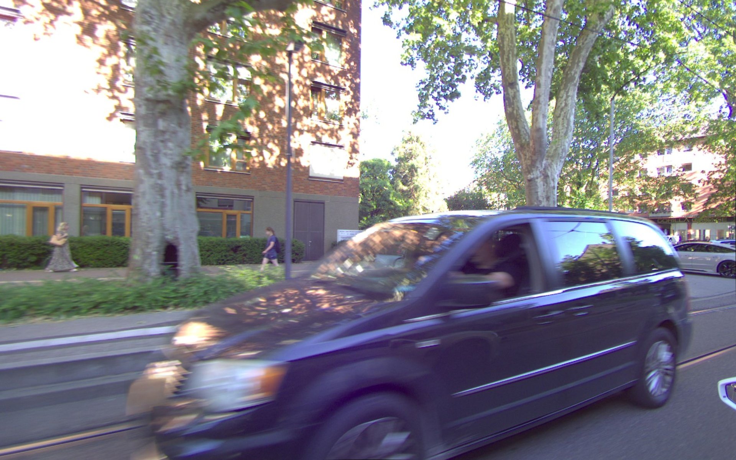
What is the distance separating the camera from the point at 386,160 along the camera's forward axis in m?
48.6

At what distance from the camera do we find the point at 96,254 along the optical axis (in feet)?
44.3

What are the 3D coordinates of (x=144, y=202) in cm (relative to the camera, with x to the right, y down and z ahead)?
(-373, -48, 621)

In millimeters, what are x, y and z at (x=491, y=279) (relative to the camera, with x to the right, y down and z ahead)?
(769, 287, 2403)

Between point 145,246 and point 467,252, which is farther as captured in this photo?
point 145,246

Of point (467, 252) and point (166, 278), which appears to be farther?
point (166, 278)

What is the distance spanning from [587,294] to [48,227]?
59.6 ft

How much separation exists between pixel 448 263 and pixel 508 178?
55.5m

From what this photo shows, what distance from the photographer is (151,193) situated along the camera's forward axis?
6.23 m

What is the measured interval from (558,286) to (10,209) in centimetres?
1871

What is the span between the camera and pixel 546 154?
11.9 m

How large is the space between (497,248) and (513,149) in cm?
1040

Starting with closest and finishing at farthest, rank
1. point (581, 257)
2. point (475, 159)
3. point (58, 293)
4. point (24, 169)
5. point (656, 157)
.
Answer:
1. point (581, 257)
2. point (58, 293)
3. point (24, 169)
4. point (475, 159)
5. point (656, 157)

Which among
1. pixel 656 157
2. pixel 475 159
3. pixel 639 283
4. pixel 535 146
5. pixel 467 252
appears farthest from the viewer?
pixel 656 157

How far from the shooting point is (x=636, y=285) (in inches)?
129

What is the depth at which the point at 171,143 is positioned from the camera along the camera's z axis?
641 cm

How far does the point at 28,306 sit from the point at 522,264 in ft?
21.6

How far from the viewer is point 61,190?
14.5 m

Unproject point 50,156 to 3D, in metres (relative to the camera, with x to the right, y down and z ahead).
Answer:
(-12.14, -2.79, 14.30)

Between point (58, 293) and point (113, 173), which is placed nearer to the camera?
point (58, 293)

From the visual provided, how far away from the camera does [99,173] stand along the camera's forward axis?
1510 centimetres

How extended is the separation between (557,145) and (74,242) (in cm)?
1660

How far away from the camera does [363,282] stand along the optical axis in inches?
115
